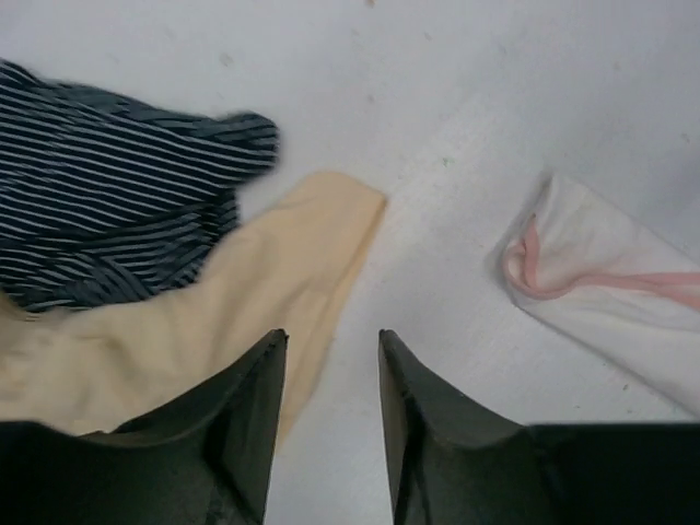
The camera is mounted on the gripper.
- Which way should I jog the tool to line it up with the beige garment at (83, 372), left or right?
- Left.
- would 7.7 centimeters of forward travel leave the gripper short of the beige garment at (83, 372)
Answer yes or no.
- No.
